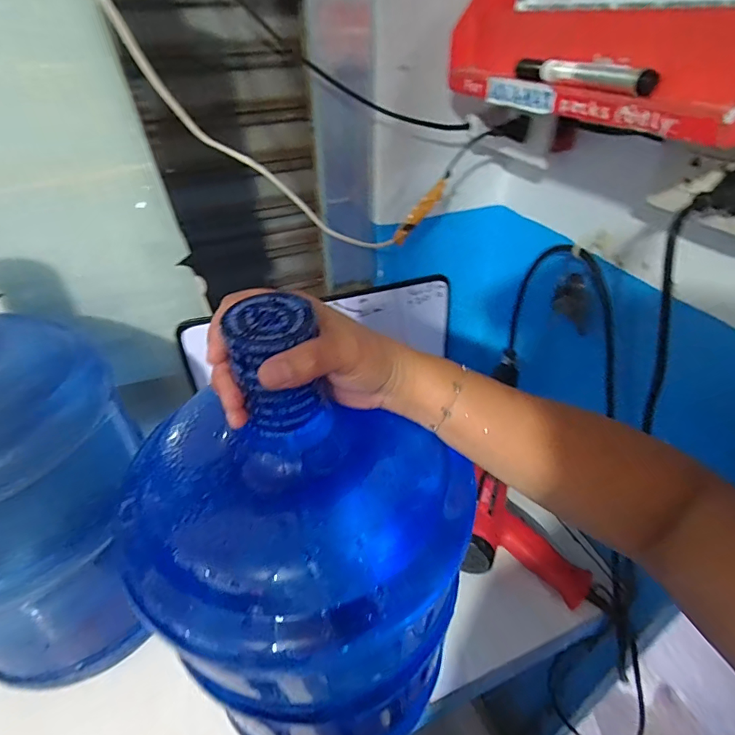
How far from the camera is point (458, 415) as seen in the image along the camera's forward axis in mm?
302

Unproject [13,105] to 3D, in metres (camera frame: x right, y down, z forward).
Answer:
(-0.327, -0.242, 0.423)

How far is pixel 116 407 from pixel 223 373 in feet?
0.95

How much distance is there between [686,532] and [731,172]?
0.26m

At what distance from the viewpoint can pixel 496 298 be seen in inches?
28.99

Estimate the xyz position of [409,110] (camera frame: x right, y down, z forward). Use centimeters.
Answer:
(4.8, -29.7, 53.0)

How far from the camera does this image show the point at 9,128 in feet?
1.41

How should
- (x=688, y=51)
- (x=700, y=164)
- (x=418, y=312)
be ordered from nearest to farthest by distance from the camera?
(x=688, y=51) → (x=700, y=164) → (x=418, y=312)

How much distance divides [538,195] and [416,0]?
0.840ft

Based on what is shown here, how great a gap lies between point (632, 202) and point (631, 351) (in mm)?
156

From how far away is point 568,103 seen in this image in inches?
13.72

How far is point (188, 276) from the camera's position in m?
0.57

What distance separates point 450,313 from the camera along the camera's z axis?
0.73 meters

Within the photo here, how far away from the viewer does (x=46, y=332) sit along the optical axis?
0.46 meters

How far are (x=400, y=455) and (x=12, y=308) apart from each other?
48.0 centimetres

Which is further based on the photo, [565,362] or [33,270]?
[565,362]

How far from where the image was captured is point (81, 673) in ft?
1.64

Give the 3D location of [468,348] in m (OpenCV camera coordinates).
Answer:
(0.170, -0.031, 0.773)

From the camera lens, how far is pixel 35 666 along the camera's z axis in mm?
501

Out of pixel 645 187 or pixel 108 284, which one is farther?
pixel 108 284

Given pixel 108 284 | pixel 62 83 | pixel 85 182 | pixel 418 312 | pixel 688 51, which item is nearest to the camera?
pixel 688 51

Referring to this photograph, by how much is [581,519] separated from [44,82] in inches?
22.94

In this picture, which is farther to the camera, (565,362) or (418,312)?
(418,312)
